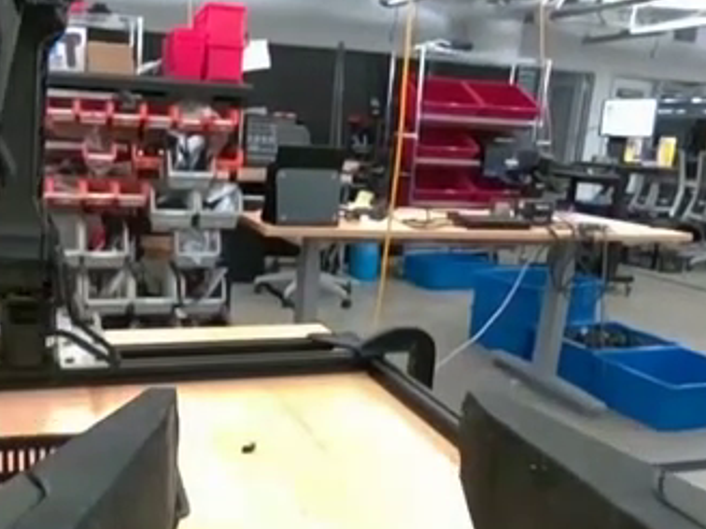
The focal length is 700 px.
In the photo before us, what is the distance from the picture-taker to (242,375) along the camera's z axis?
2.393 feet

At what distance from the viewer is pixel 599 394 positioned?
3.118 metres

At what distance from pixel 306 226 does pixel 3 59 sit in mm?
1839

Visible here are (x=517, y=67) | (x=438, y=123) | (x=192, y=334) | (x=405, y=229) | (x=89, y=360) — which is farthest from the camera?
(x=517, y=67)

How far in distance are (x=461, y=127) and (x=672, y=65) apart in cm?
216.4

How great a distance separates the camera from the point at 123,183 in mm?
2184

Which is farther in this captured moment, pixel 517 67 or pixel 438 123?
pixel 517 67

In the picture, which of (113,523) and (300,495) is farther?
(300,495)

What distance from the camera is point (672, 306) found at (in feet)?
16.616

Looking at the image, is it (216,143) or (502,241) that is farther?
(502,241)

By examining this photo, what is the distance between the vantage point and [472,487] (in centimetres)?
10.1

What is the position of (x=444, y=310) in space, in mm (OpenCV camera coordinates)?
(520, 277, 4206)

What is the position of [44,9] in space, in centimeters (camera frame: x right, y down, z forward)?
(-27.7, -23.0, 59.5)

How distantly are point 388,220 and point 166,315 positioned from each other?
2.735 feet

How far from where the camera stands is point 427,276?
4.583 metres

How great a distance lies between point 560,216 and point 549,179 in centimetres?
65.9

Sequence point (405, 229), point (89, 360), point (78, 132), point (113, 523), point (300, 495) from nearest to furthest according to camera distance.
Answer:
point (113, 523), point (300, 495), point (89, 360), point (78, 132), point (405, 229)

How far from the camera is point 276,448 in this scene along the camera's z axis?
1.905 ft

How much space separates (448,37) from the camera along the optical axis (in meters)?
5.408

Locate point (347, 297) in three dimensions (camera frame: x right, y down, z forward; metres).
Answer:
(-0.046, 0.201, 4.164)

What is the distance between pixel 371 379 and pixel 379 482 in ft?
0.746

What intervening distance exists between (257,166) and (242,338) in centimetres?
177.4

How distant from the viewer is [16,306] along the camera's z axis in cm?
62.7
